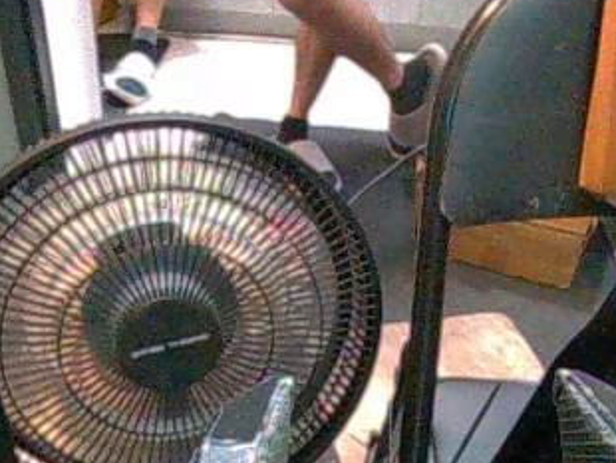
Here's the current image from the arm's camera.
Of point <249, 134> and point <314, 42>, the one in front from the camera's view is point <249, 134>.
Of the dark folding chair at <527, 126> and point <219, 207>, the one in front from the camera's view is the dark folding chair at <527, 126>.
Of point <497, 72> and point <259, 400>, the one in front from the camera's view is point <259, 400>.
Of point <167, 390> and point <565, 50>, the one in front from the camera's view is point <565, 50>.
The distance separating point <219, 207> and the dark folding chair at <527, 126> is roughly 221 mm.
